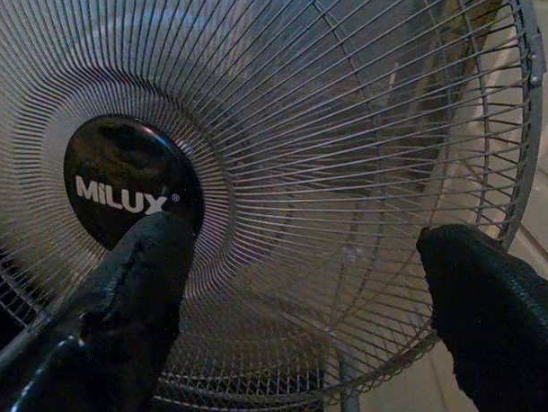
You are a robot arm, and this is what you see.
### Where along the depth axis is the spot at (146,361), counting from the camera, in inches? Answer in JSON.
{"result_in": 2.7}

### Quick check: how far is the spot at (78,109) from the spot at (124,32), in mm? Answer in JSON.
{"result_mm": 51}

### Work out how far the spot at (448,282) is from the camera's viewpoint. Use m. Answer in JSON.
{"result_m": 0.088}

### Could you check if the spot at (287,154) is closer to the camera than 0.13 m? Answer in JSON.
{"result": false}

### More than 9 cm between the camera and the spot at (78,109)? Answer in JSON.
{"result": true}

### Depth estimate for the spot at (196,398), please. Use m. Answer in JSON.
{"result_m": 0.279}

